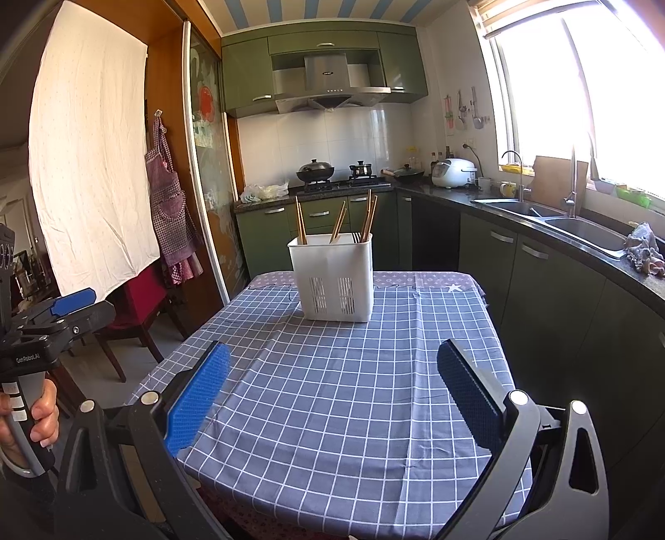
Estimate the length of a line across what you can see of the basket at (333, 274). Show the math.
Real span ≈ 14.1 cm
Edges: (295, 279), (372, 277)
Span in pixels = √((372 − 295)² + (279 − 277)²) = 77 px
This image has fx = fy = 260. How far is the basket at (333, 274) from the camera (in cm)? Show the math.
Depth = focal length × real span / span in pixels = 260 × 14.1 / 77 = 47.6 cm
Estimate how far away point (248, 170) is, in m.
2.19
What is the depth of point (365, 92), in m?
1.65
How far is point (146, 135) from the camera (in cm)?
106.1
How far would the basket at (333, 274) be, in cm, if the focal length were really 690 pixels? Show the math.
Depth = focal length × real span / span in pixels = 690 × 14.1 / 77 = 126.4 cm
